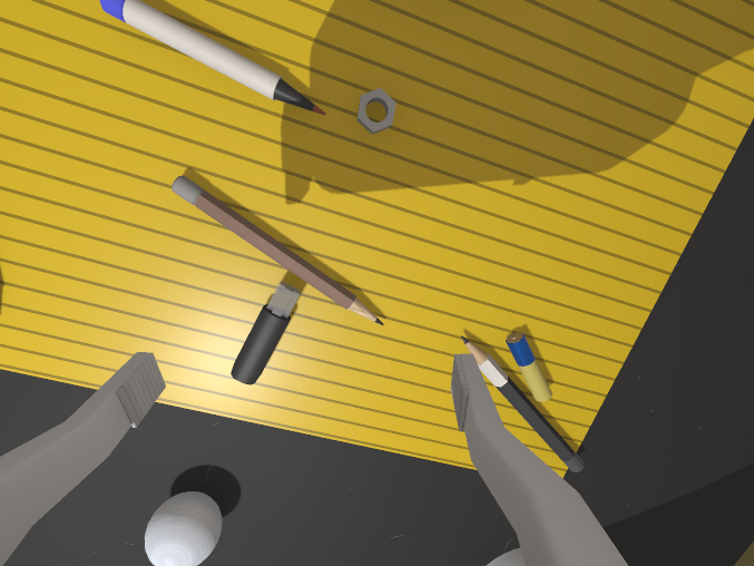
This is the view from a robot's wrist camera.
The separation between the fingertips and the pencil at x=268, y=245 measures 9.1 cm.
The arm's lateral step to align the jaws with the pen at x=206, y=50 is 5.2 cm to the left.
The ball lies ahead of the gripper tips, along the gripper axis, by 2.3 cm.
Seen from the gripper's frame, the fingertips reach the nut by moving 2.1 cm to the right, 6.7 cm up and 10.6 cm forward.
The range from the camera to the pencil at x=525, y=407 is 22.2 cm.
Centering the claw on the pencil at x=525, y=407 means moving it 10.7 cm to the right and 9.1 cm down.
